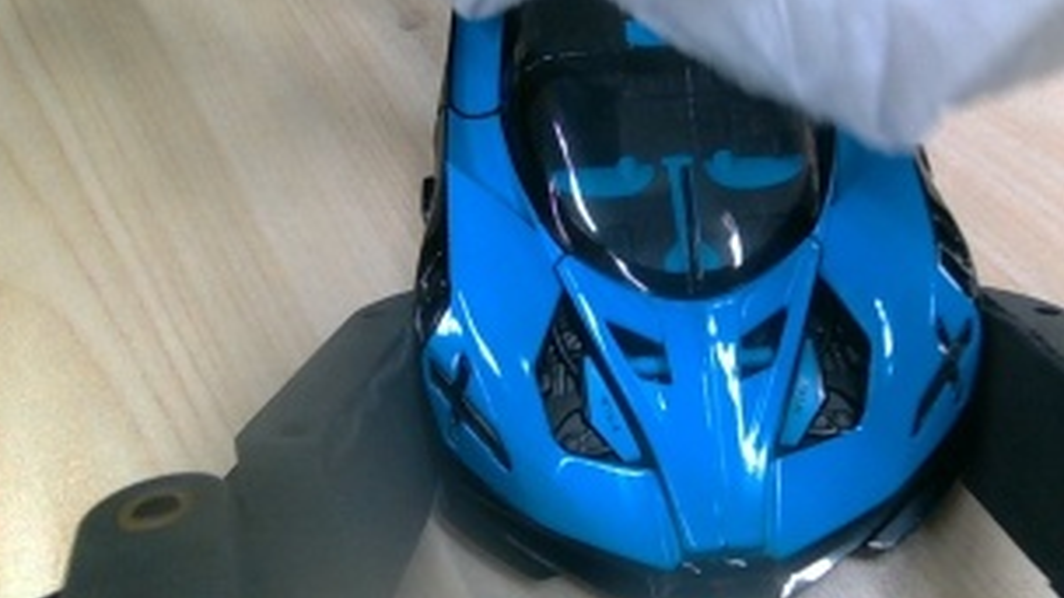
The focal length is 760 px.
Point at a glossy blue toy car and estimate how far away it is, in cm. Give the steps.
Location: (698, 316)
Endpoints: (422, 265), (974, 361)
Size in pixels = √((974 - 422)² + (361 - 265)²) = 560 px
Actual size ≈ 5.8 cm
Depth = focal length × actual size / size in pixels = 760 × 5.8 / 560 = 7.9 cm
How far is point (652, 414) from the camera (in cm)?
8.4
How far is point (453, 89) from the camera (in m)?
0.09
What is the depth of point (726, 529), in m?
0.08
